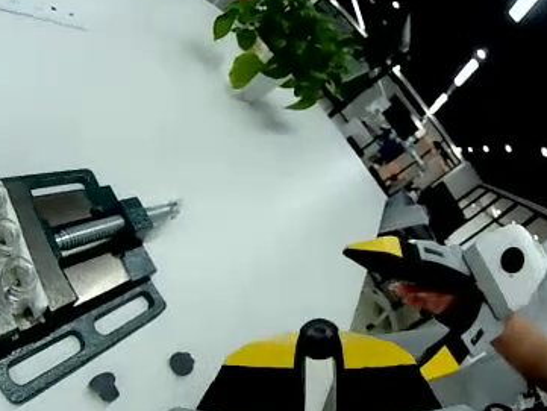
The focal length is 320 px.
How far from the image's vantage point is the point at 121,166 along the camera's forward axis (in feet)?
0.96

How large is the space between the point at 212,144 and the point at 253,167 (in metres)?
0.10

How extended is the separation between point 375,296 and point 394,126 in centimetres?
294.5

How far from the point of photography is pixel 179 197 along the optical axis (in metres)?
0.33

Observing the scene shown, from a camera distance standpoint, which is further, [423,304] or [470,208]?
[470,208]

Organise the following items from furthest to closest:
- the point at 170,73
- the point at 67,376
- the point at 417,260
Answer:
the point at 170,73
the point at 417,260
the point at 67,376

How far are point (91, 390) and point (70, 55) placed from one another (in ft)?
1.16

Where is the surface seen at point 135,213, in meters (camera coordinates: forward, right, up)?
(0.217, -0.100, -0.006)

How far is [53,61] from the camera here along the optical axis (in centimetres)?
27.2

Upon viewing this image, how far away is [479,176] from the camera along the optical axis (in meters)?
5.84

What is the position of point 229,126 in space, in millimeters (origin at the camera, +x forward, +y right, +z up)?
(575, -83, 144)

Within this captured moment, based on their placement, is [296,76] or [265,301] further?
[296,76]

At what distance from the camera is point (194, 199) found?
0.36 metres

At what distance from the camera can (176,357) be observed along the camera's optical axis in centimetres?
20.7

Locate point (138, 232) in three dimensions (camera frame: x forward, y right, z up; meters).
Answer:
(0.215, -0.097, -0.020)

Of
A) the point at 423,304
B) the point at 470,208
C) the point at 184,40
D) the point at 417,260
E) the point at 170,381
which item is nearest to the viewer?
the point at 170,381

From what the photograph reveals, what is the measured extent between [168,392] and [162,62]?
0.50 metres

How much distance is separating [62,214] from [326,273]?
1.397 ft

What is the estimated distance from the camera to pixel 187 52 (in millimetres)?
621

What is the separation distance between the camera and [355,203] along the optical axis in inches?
40.02

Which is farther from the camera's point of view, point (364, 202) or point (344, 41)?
point (364, 202)

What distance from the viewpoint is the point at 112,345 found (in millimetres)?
180

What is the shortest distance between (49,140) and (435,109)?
669.2 centimetres
